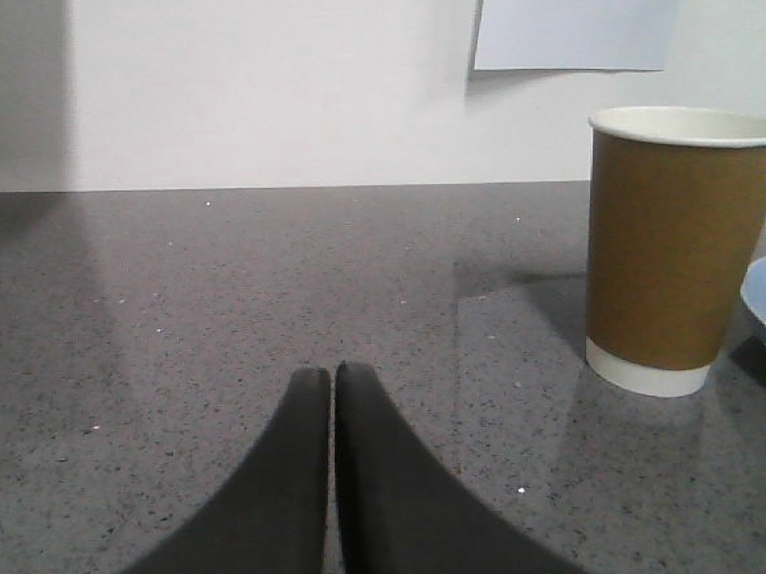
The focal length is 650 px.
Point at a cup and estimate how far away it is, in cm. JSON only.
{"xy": [679, 172], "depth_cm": 27.6}
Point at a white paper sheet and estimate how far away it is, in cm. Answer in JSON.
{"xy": [556, 11], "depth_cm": 61.0}
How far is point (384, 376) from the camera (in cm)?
31.9
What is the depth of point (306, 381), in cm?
10.8
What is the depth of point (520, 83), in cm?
64.6
